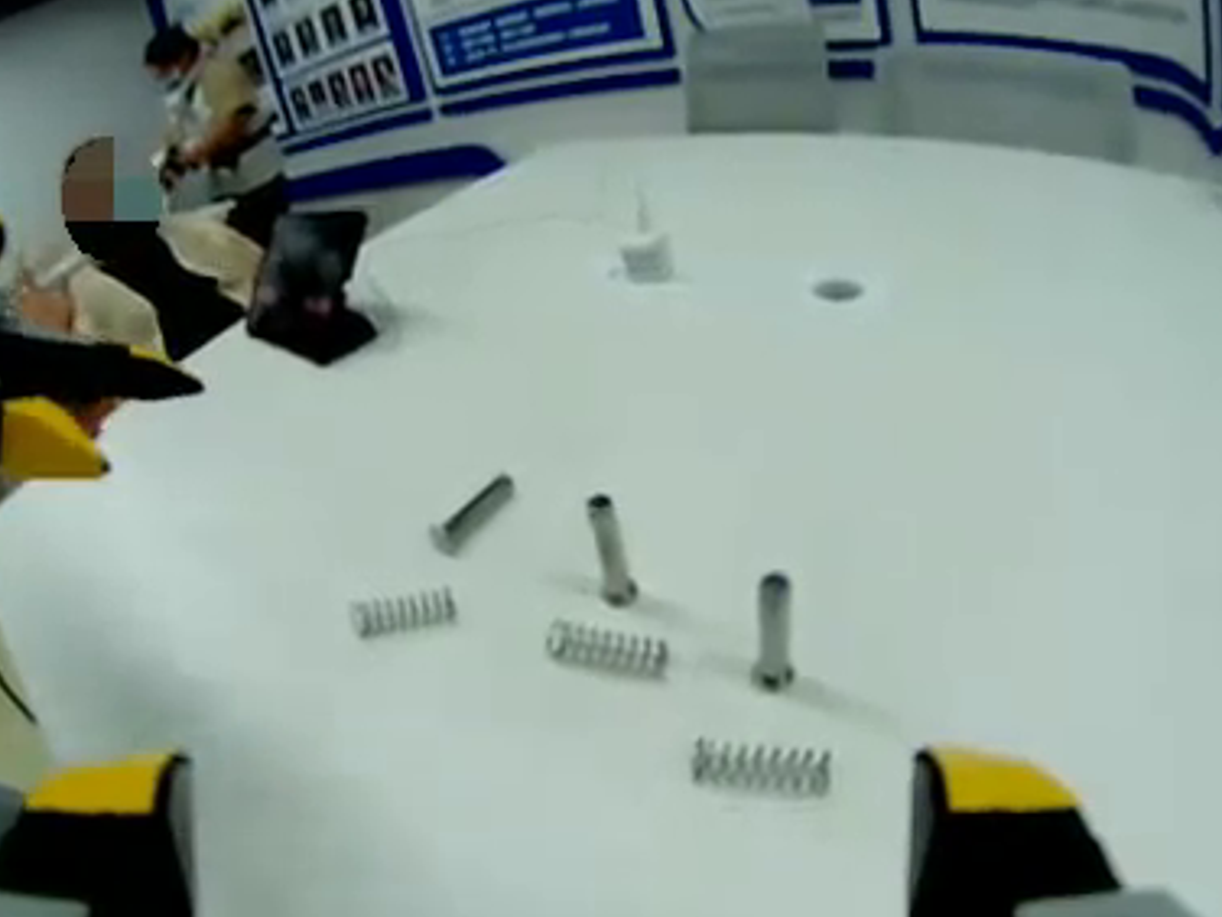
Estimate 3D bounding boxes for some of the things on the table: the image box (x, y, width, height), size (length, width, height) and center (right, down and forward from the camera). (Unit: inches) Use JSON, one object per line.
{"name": "metal bolt", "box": [754, 572, 39, 117], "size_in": [0.5, 0.3, 2.2], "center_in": [2.4, 2.7, 9.7]}

